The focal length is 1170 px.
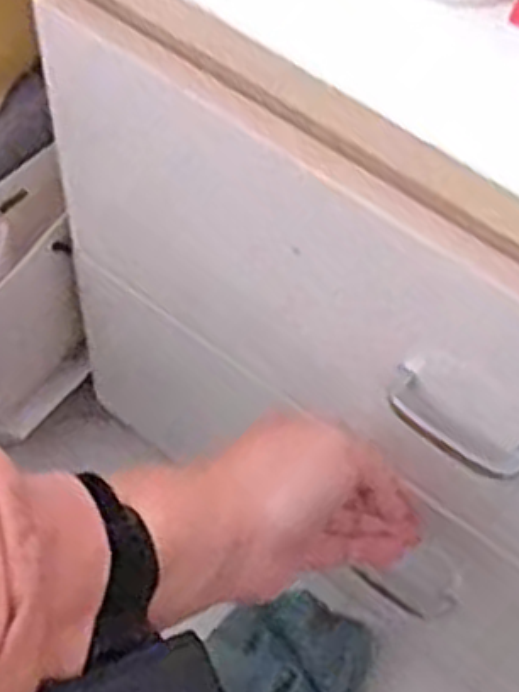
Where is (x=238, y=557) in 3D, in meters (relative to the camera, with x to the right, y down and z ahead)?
(-0.009, 0.086, 0.476)

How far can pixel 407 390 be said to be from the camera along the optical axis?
531 mm

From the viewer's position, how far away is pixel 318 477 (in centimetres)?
49.0

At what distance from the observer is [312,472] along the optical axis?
489mm

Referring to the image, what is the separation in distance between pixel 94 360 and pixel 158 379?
0.172 feet

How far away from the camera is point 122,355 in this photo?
0.821m

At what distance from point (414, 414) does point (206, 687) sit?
170mm

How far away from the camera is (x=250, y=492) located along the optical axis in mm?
468

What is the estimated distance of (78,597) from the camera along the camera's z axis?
40.6 cm

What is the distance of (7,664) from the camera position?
1.240 ft

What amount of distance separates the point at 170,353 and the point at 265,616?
19.5 centimetres

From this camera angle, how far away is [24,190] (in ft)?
2.293

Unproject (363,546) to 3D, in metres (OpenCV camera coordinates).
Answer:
(0.051, 0.099, 0.577)

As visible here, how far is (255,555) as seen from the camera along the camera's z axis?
0.483 m

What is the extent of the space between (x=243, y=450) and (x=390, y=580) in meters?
0.232

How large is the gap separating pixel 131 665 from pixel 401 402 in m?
0.184

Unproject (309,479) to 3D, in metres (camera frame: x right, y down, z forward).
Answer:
(0.021, 0.056, 0.488)

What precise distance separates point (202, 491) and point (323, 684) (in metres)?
0.344
